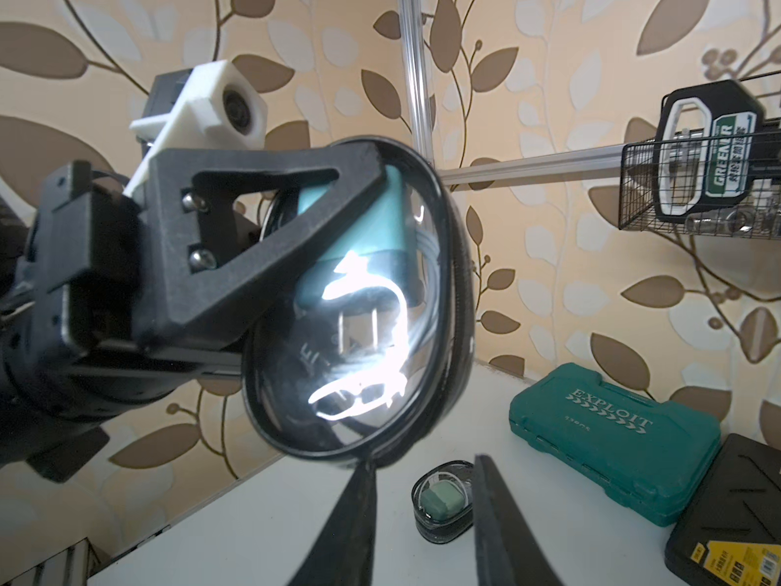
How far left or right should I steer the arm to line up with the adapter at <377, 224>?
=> 0.6 in left
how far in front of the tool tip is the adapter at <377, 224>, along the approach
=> 1.9 in
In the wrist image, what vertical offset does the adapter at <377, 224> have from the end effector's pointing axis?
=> 2.2 in up
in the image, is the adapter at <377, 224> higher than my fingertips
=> yes
